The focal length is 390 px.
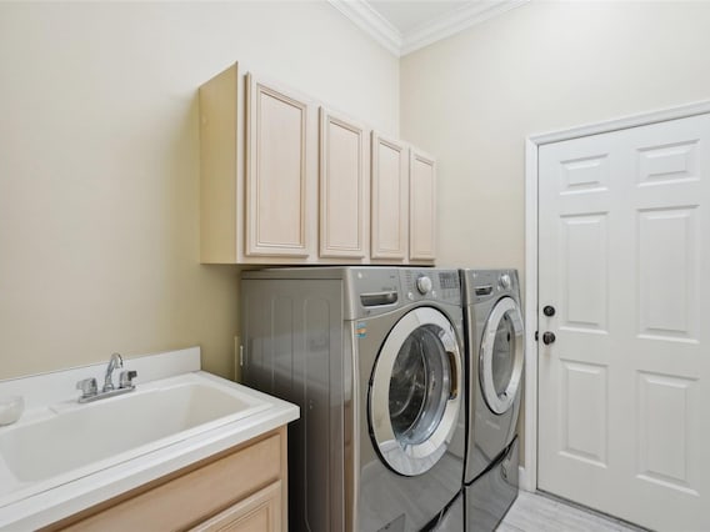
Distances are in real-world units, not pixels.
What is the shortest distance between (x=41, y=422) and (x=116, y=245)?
0.63 m

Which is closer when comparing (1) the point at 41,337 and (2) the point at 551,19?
(1) the point at 41,337

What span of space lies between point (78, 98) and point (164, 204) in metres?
0.45

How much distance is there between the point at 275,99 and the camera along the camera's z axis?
1.62 metres

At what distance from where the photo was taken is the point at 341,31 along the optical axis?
2.49m

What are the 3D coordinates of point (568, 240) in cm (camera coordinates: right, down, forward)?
(120, -14, 217)

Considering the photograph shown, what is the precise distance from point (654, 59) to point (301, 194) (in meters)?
1.90

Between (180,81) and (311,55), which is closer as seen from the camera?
(180,81)

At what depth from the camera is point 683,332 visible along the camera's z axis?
186 centimetres

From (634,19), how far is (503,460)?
7.86ft

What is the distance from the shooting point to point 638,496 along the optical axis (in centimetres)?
197

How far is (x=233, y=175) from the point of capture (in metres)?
1.55

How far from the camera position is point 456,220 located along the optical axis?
8.55ft

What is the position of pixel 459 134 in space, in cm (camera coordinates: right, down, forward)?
(70, -88, 261)

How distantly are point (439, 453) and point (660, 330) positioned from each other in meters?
1.31

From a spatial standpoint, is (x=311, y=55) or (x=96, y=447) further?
(x=311, y=55)

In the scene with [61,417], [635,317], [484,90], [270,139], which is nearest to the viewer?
[61,417]

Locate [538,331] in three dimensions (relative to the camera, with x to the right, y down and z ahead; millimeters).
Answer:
(1080, 386, 2280)

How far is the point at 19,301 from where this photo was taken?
1330 millimetres

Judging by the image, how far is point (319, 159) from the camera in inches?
70.6

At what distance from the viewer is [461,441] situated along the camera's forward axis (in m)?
1.71

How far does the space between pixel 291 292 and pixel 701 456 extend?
2.07 meters

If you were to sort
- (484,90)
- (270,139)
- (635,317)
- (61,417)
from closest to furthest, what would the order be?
(61,417) < (270,139) < (635,317) < (484,90)
